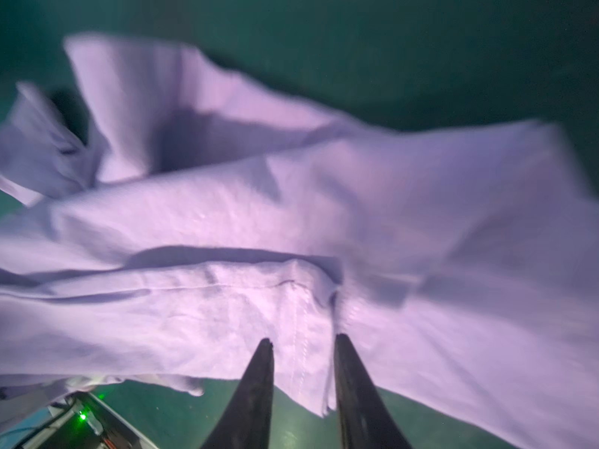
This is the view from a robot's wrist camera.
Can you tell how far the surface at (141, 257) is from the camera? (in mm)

124 mm.

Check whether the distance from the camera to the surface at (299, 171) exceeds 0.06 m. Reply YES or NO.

YES.

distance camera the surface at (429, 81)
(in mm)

74 mm.

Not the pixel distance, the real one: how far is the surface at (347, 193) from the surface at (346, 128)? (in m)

0.021 m.

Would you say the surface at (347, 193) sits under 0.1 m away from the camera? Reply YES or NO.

YES.

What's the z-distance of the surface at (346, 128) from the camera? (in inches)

3.4 in.

